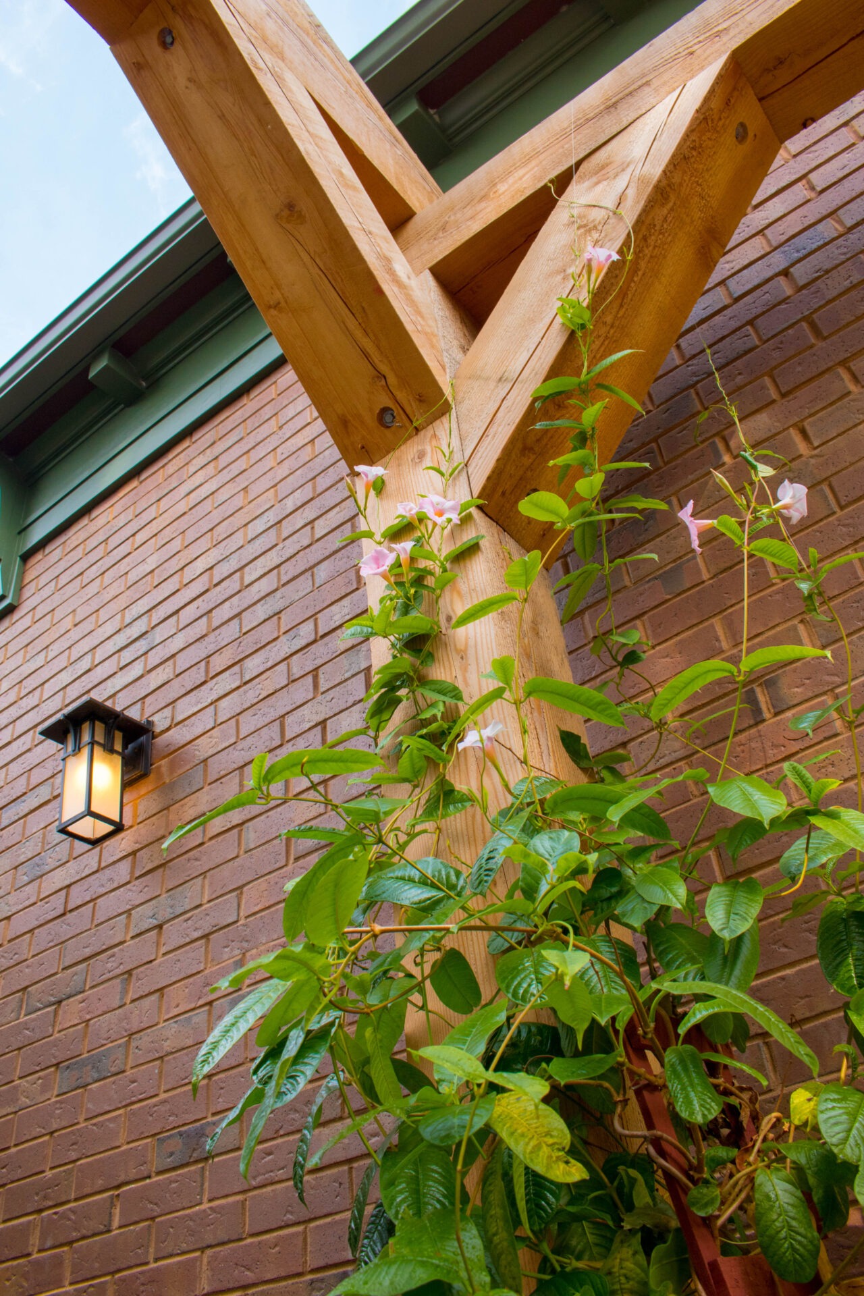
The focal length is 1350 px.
Question: What is the distance between the camera and the diagonal wooden brace at x=642, y=312? A rough figure will do.
Answer: approximately 2.0m

Question: I'm wondering whether the wall lantern at x=97, y=766 is less wide than 0.2m. True or false?
Answer: false

Question: What's the distance between the diagonal wooden brace at x=642, y=312 and the red brick at x=198, y=1228? A rough figure will do.
Answer: approximately 1.7m

